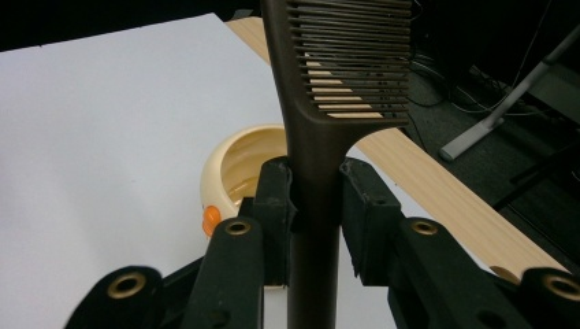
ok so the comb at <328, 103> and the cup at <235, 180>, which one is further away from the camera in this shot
cup
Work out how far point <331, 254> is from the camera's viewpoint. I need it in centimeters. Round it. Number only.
10
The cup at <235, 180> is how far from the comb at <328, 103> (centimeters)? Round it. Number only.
17
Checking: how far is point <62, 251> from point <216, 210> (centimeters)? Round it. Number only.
16
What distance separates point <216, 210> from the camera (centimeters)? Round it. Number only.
17
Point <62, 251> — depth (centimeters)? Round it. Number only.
24
